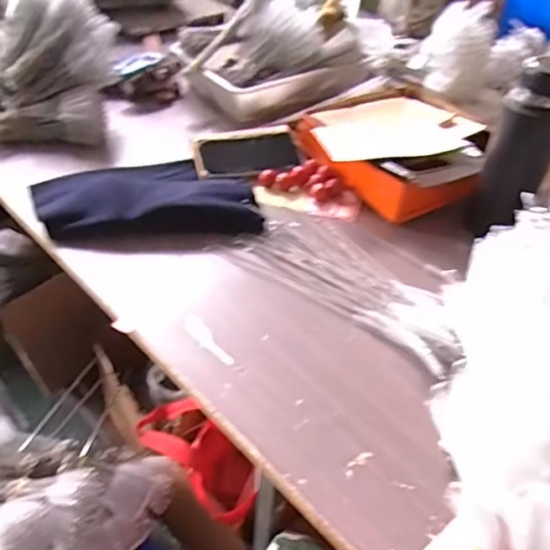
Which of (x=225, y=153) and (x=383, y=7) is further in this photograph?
(x=383, y=7)

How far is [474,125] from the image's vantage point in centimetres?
87.0

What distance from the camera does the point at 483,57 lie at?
3.317 feet

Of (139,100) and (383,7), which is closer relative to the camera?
(139,100)

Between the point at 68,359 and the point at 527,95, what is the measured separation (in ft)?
3.09

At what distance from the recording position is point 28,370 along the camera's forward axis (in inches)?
44.81

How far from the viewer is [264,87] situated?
0.93 metres

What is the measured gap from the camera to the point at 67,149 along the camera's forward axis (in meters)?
0.86

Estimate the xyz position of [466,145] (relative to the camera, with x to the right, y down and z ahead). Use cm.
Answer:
(27.6, -18.7, 80.5)

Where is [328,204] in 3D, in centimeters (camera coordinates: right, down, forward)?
(7.7, -10.2, 81.3)

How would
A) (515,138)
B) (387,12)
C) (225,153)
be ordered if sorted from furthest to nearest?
(387,12)
(225,153)
(515,138)

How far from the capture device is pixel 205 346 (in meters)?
0.61

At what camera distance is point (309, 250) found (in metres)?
0.72

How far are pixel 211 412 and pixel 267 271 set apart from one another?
20.8 cm

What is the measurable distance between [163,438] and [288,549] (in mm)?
310

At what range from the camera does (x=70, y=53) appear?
2.723ft

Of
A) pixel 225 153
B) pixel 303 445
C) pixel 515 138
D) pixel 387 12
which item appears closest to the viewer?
pixel 303 445

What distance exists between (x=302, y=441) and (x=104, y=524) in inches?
16.51

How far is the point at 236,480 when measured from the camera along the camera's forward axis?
91.1 centimetres

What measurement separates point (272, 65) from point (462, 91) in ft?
1.15

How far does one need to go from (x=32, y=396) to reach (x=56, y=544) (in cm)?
45.5

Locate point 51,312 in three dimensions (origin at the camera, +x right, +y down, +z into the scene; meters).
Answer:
(-0.431, 0.072, 1.078)

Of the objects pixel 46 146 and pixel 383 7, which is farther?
pixel 383 7
